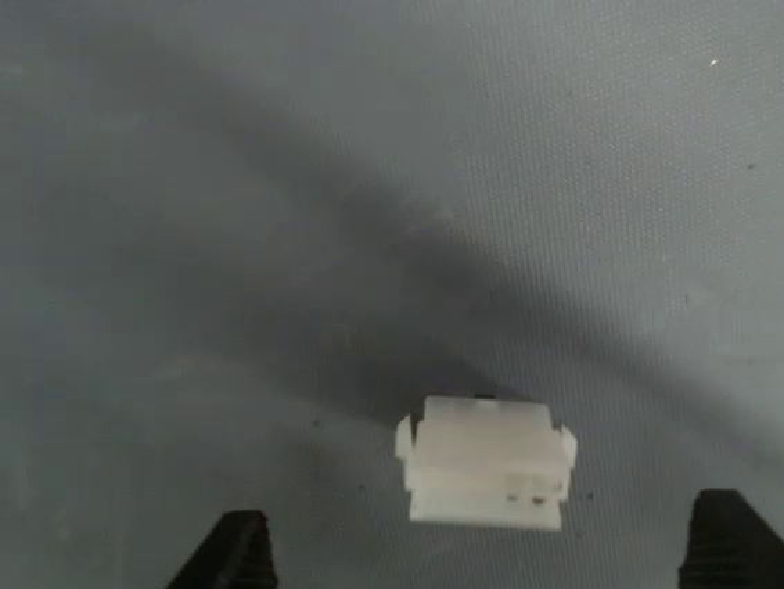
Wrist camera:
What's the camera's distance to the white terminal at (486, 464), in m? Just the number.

0.129

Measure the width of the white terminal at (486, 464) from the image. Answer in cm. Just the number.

3.0

